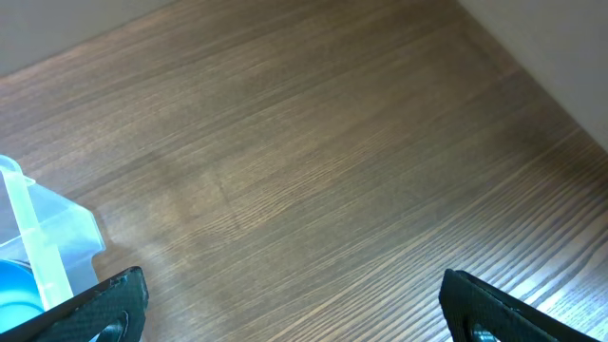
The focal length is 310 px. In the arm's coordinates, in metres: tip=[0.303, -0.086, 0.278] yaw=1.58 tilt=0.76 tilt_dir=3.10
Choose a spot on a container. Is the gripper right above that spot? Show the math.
Container: at (51, 241)
Where the gripper would land: (291, 278)
Offset right in the picture ≈ -0.207 m
Offset up in the picture ≈ 0.028 m
Picture right, in the arm's axes = (cos(yaw), sin(yaw)) = (cos(1.58), sin(1.58)) = (-0.009, 1.000)
Picture up, in the arm's axes = (-sin(yaw), cos(yaw)) = (-1.000, -0.009)
Move = offset right × picture right + offset up × picture up = -0.207 × (-0.009, 1.000) + 0.028 × (-1.000, -0.009) = (-0.026, -0.207) m
Goal = tip + move = (0.303, -0.086) + (-0.026, -0.207) = (0.277, -0.293) m
Length of the move = √((-0.026)² + (-0.207)²) = 0.209 m
Lined up (within 0.02 m)? 0.209 ≥ 0.02, so no
